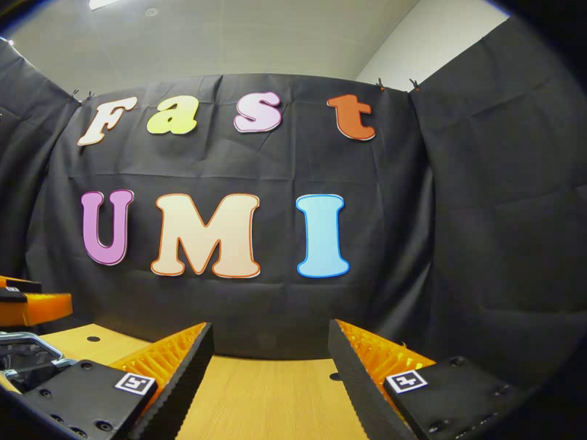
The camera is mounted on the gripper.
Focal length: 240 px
In this image, pixel x=385, y=337 is behind pixel x=98, y=252 by roughly 11.3 centimetres.
Checking pixel x=363, y=126 against pixel x=136, y=158, the one with less depth is pixel x=136, y=158.
The distance of pixel x=433, y=328 from pixel x=98, y=252 is about 137.3 centimetres.
